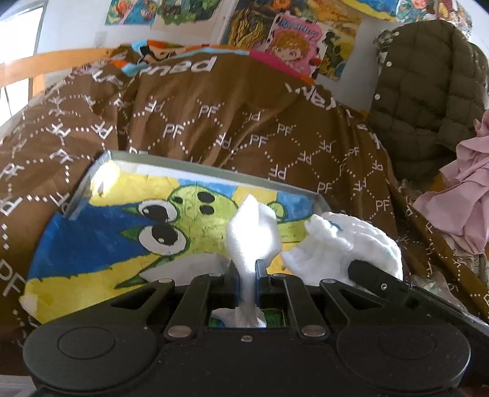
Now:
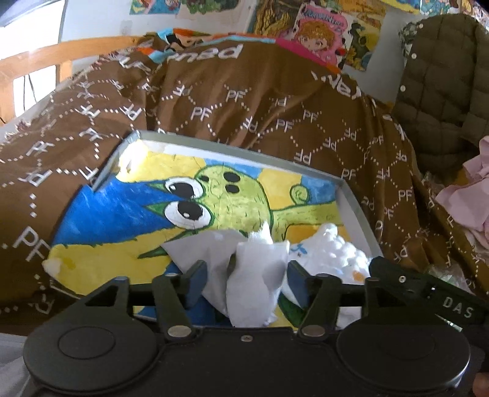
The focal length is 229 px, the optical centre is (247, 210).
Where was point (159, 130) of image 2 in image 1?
[131, 149]
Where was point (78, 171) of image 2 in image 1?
[48, 198]
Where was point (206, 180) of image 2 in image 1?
[180, 202]
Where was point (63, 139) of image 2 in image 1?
[33, 162]
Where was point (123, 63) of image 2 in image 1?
[96, 77]
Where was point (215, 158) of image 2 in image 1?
[189, 177]
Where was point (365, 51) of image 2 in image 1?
[340, 60]
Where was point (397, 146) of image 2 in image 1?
[373, 156]
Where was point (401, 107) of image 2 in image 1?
[375, 116]
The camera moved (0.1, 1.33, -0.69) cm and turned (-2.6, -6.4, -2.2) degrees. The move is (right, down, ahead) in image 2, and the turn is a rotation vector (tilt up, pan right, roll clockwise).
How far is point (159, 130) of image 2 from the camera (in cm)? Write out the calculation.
Match in image 1: (131, 149)
Lens distortion: too large to triangulate
Estimated depth ≈ 33.5 cm
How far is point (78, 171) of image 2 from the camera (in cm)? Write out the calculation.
Match in image 1: (48, 198)
Lens distortion: too large to triangulate
Estimated depth ≈ 19.0 cm
